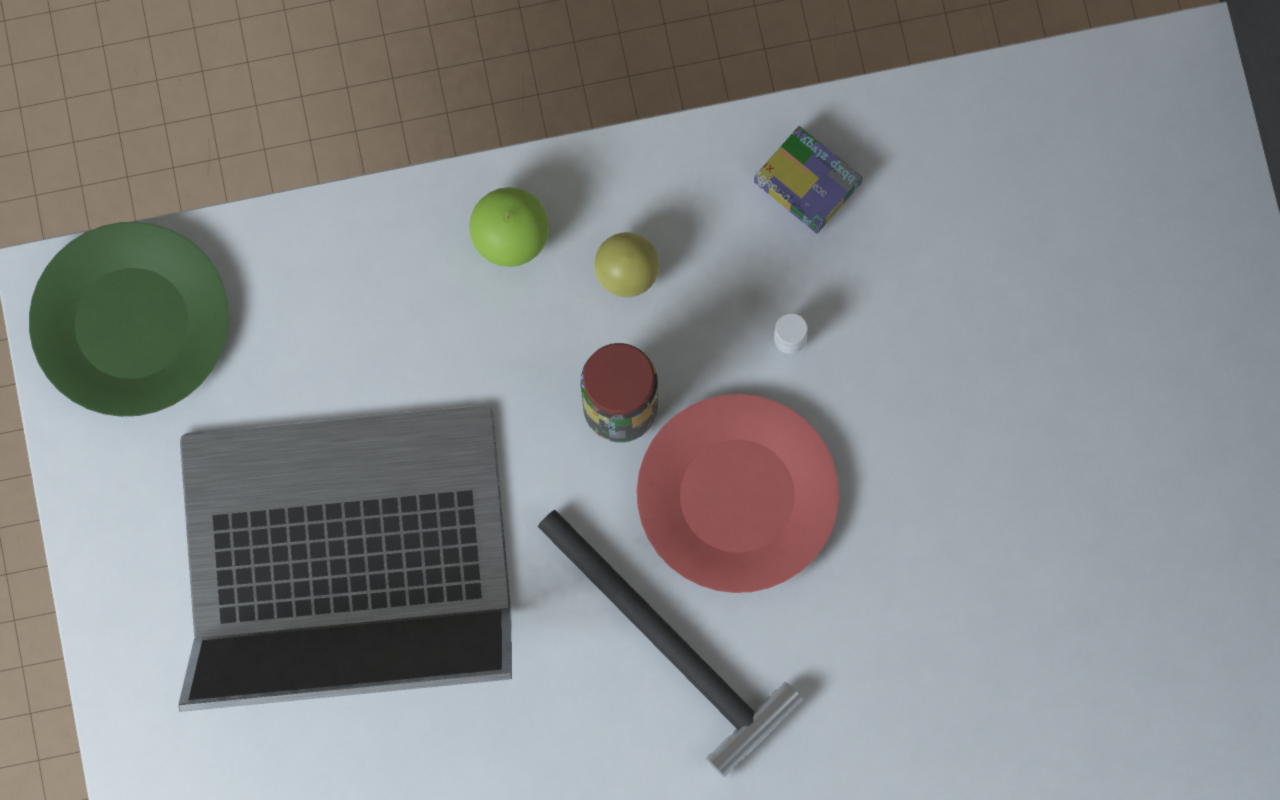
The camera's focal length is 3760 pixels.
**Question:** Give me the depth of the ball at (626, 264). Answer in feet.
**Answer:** Roughly 12.4 ft

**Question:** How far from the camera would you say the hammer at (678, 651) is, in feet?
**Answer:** Roughly 12.3 ft

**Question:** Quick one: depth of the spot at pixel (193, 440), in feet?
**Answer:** Roughly 12.5 ft

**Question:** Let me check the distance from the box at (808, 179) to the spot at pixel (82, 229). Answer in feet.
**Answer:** Roughly 3.7 ft

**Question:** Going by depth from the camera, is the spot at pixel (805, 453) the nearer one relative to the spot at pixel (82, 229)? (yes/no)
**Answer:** Yes

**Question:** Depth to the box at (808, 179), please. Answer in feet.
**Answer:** Roughly 12.6 ft

